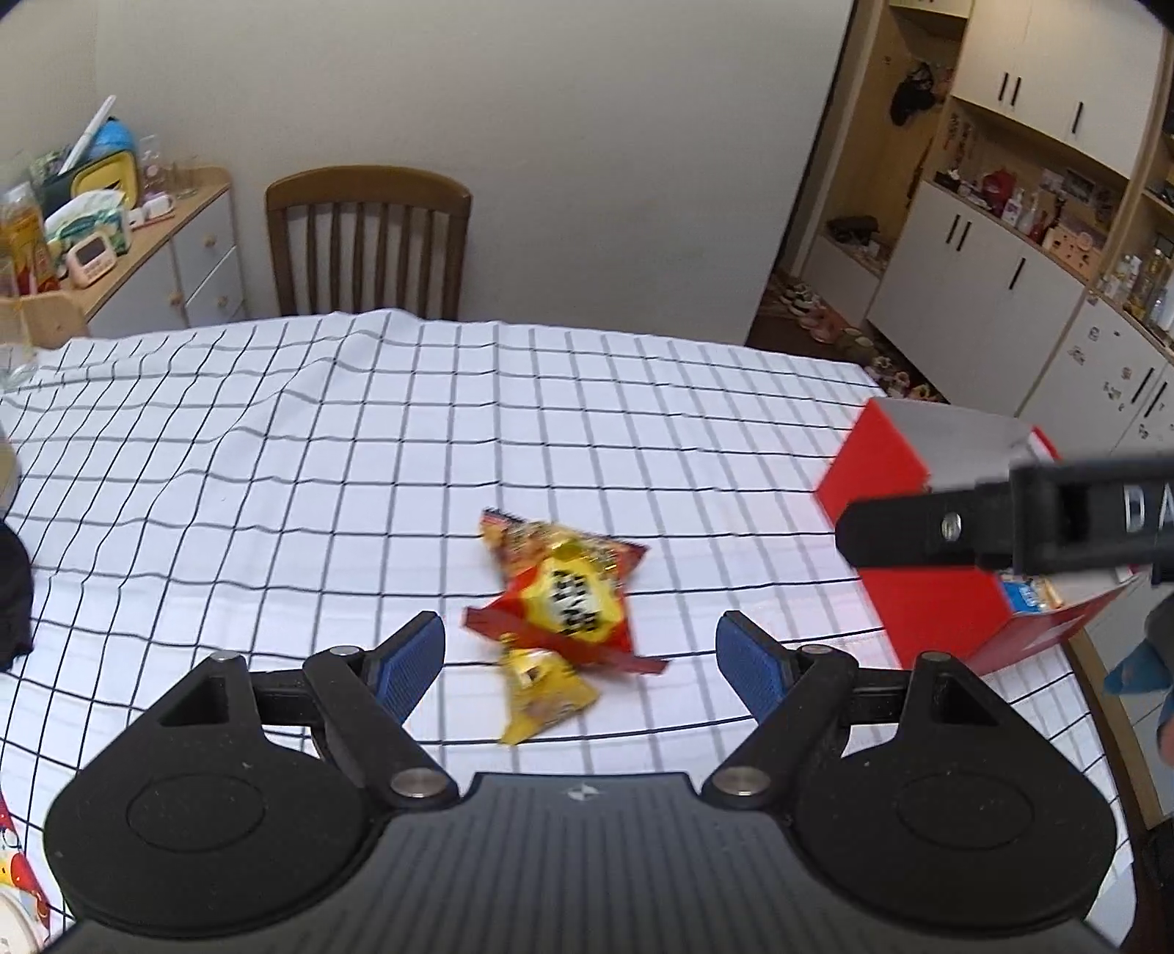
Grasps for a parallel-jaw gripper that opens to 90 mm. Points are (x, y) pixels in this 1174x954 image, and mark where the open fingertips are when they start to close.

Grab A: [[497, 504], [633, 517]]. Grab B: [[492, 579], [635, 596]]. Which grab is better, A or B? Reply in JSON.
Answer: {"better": "B", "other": "misses"}

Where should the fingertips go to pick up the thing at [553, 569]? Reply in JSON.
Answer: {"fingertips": [[488, 596], [635, 601]]}

